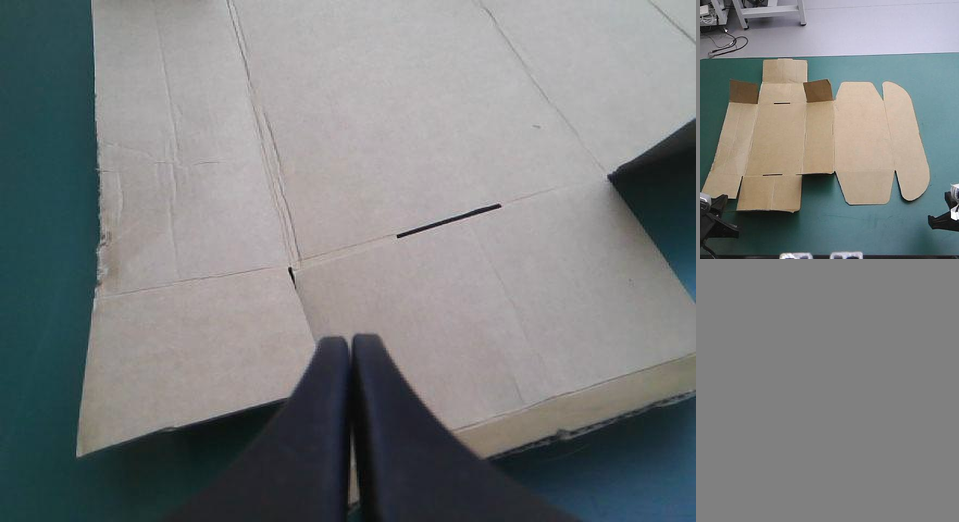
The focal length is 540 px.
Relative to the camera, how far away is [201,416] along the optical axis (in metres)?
0.236

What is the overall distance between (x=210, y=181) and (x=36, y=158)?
4.89 inches

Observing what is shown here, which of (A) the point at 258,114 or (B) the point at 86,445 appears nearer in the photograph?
(B) the point at 86,445

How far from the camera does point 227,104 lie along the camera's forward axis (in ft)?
1.192

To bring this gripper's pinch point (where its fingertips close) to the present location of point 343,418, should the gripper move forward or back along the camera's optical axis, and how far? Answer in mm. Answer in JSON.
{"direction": "back", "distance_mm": 30}

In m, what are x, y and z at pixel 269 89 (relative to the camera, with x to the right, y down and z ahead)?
(-0.051, -0.099, 0.367)

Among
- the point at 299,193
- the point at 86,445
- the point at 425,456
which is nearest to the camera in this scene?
the point at 425,456

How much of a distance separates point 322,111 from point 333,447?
0.298m

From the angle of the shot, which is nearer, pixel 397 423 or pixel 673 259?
pixel 397 423

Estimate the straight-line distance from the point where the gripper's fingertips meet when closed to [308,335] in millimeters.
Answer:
144

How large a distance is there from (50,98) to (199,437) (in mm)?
274

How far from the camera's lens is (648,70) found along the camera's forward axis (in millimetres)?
342

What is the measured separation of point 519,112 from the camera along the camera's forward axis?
1.099 ft

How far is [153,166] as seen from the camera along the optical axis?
1.110ft

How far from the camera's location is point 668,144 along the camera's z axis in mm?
267

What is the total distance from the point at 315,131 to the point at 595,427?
0.734ft

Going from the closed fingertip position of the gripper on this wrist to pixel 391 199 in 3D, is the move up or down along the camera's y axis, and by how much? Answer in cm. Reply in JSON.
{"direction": "up", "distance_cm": 5.1}

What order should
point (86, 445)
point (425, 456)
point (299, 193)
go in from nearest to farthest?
1. point (425, 456)
2. point (86, 445)
3. point (299, 193)

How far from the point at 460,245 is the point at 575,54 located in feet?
0.552

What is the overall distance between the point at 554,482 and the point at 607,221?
0.137 m

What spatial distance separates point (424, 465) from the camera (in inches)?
2.74

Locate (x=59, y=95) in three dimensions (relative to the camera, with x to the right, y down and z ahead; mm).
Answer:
(-203, -99, 387)

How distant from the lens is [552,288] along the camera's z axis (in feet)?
0.891

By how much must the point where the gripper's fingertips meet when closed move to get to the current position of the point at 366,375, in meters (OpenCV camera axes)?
(0.002, -0.006, -0.024)

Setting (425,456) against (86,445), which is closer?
(425,456)

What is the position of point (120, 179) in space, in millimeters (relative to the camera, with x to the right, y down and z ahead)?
(-137, -34, 334)

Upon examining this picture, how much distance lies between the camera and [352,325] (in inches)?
10.66
